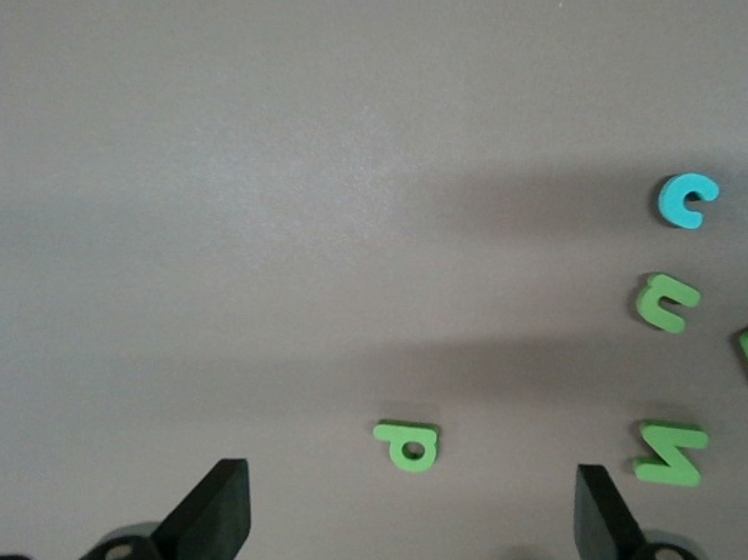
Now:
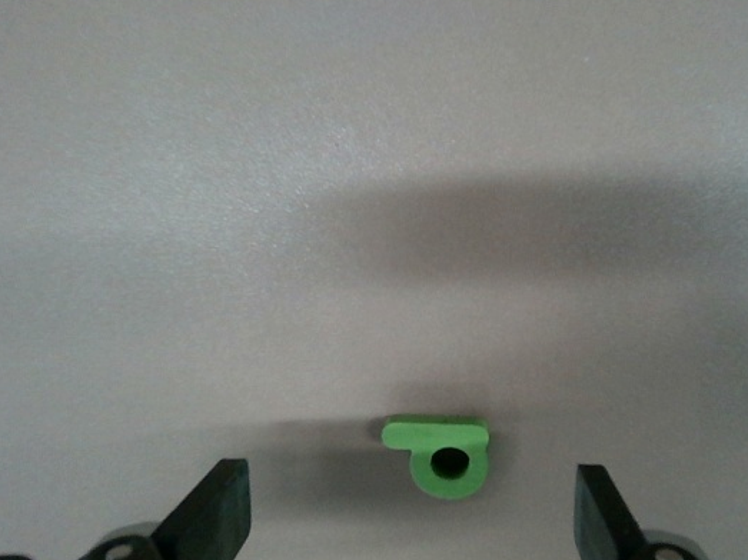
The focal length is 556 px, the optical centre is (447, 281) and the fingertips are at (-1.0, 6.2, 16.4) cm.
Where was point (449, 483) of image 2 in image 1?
[412, 462]
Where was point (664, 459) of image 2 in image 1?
[547, 456]
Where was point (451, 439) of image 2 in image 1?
[415, 436]
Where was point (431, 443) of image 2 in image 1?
[402, 438]
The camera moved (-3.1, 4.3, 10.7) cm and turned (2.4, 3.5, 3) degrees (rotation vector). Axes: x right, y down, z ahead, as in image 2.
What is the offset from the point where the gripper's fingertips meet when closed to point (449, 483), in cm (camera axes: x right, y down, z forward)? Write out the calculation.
Match in image 1: (412, 462)
Lens distortion: small
With the camera's turn undone = (412, 462) rotated by (-2.4, -3.5, -3) degrees = (387, 492)
Parallax in x = 387 - 449 = -62 px
Pixels from centre = 387 - 447 = -60 px
Depth = (focal length · move right - pixels from centre · move ahead) / parallax = (556 · (-3.1) - (-60) · 10.7) / (-62) = (-1723.6 - (-642)) / (-62) = -1081.6 / (-62) = 17.4 cm
Right of the camera = (x - centre x) · depth / focal length = (449 - 447) · 17.4 / 556 = 0.1 cm
Down from the camera = (y - centre y) · depth / focal length = (483 - 281) · 17.4 / 556 = 6.3 cm
Offset = (right, down, depth) - fingertips = (0.1, 6.3, 17.4) - (-1.0, 6.2, 16.4) = (1.1, 0.1, 1.0) cm
Would closing now pinch that exact spot? maybe
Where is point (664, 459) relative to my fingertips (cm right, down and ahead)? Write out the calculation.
Match in image 1: (547, 456)
Lens distortion: small
With the camera's turn undone = (547, 456) rotated by (-2.4, -3.5, -3) degrees = (523, 475)
Parallax in x = 523 - 664 = -141 px
Pixels from centre = 523 - 447 = 76 px
Depth = (focal length · move right - pixels from centre · move ahead) / parallax = (556 · (-3.1) - 76 · 10.7) / (-141) = (-1723.6 - 813.2) / (-141) = -2536.8 / (-141) = 18.0 cm
Right of the camera = (x - centre x) · depth / focal length = (664 - 447) · 18.0 / 556 = 7.0 cm
Down from the camera = (y - centre y) · depth / focal length = (459 - 281) · 18.0 / 556 = 5.8 cm
Offset = (right, down, depth) - fingertips = (7.0, 5.8, 18.0) - (-1.0, 6.2, 16.4) = (8.0, -0.4, 1.6) cm
Would closing now pinch that exact spot? no
